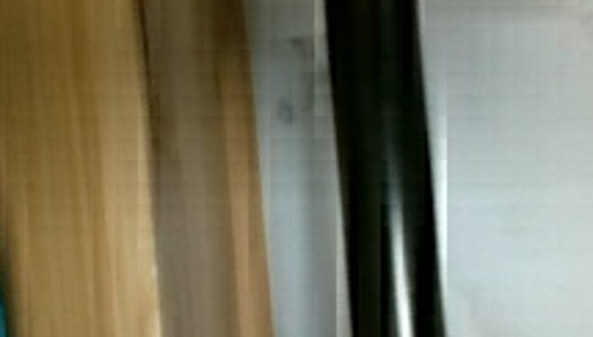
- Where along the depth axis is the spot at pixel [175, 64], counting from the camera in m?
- 0.198 m
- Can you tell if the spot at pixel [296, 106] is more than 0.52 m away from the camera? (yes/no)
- no
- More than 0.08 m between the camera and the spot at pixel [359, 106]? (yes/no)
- yes
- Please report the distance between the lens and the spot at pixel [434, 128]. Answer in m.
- 0.271 m
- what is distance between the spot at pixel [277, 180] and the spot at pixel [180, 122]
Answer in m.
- 0.080 m
